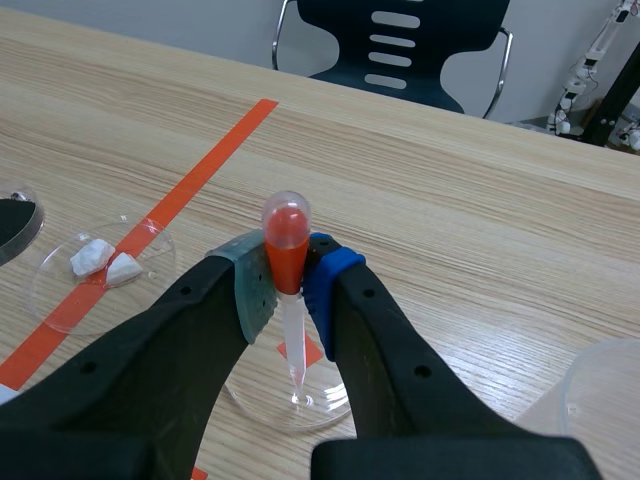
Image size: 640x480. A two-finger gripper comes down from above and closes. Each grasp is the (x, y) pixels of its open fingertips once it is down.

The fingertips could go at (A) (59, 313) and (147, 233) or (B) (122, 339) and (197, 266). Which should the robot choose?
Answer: A

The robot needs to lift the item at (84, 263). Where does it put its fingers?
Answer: [[75, 298], [135, 244]]

